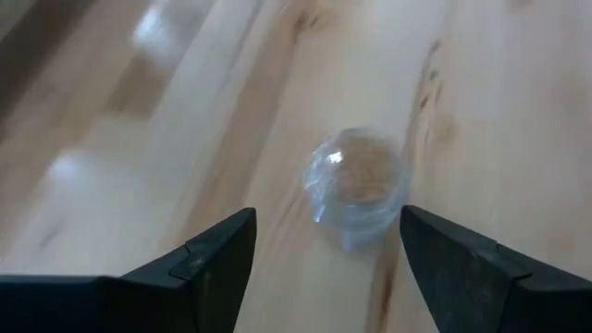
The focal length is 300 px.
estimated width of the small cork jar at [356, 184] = 6 cm
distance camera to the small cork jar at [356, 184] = 16 cm
